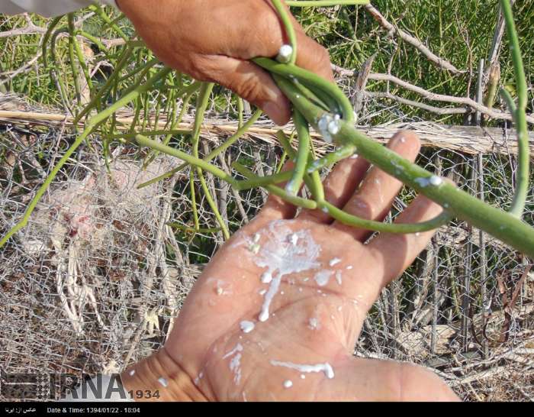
Query: Is the green plant stem at (x=194, y=145) further back in the scene than the dry wooden stick at (x=412, y=41)? Yes or no?
Result: no
Query: Could you work out the distance between the green plant stem at (x=194, y=145) and the dry wooden stick at (x=412, y=41)? No need to be exact. Spell it out.
Result: sixteen inches
Query: Which one is deeper in the image, the surface at (x=461, y=350) or the surface at (x=305, y=341)?
Result: the surface at (x=461, y=350)
Query: Which of the surface at (x=225, y=53) and the surface at (x=478, y=114) is at the greater distance from the camera?
Result: the surface at (x=478, y=114)
Query: If you stretched a string from the surface at (x=225, y=53) straight to the surface at (x=461, y=350), how long would it be? No need to be exact. Spell it out.
Result: seventeen inches
